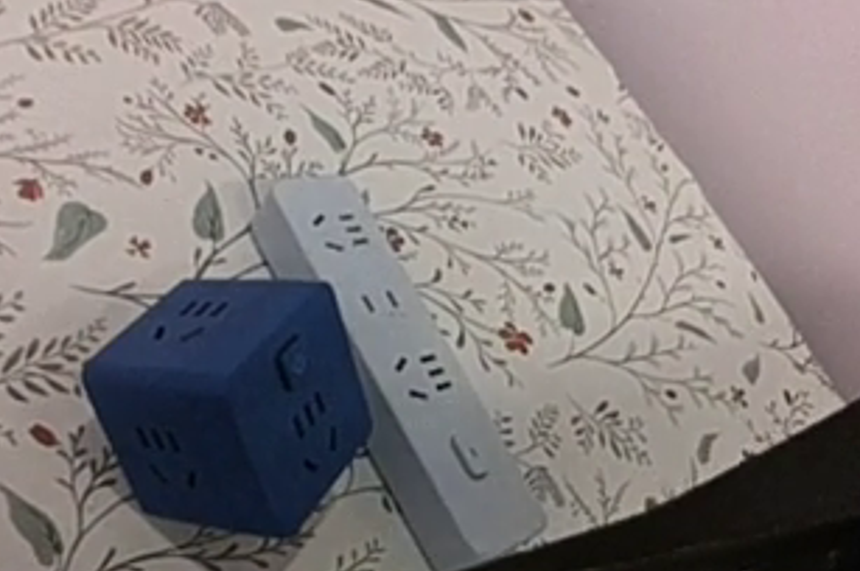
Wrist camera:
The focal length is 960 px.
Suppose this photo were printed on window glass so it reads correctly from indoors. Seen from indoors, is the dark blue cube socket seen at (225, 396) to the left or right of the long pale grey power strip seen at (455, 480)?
left
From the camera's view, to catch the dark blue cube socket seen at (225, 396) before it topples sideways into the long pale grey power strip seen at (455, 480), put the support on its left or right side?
right
